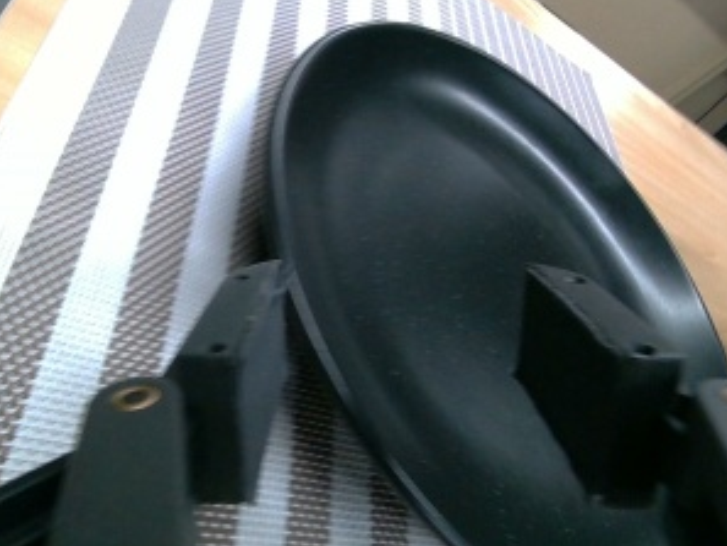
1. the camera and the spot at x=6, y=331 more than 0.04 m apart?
yes
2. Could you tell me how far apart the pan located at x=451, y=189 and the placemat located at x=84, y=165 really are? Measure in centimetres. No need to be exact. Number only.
13
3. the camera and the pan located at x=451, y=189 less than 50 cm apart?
yes
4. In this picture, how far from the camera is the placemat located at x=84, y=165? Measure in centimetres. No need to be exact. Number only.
13
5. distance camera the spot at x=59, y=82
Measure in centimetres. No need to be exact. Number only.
14
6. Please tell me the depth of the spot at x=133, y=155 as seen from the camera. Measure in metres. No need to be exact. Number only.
0.14
